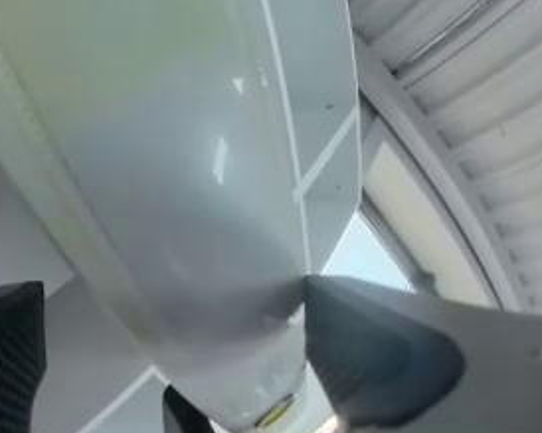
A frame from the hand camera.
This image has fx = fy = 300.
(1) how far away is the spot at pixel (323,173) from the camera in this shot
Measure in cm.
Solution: around 82.0 cm
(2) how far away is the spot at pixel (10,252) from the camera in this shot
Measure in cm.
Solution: around 53.6 cm
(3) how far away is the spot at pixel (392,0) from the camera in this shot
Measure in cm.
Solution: around 120.5 cm
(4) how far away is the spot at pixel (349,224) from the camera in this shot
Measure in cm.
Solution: around 79.7 cm
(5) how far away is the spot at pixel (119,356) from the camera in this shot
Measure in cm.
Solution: around 32.5 cm
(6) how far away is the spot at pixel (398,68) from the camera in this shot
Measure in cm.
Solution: around 145.6 cm
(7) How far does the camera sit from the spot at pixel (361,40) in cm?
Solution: around 138.0 cm
